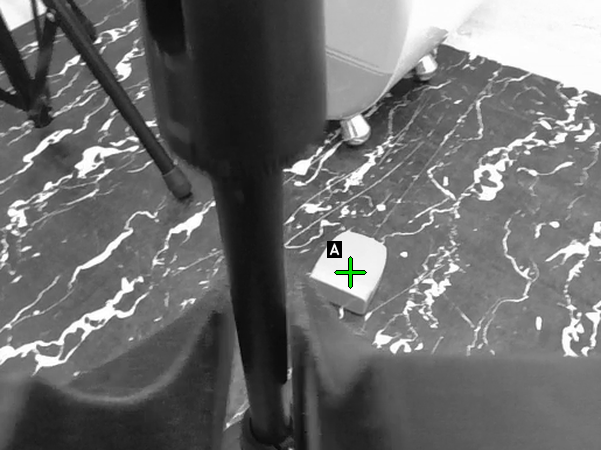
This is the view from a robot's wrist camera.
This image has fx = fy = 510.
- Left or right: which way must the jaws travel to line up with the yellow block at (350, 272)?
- right
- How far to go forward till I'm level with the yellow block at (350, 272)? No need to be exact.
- 116mm
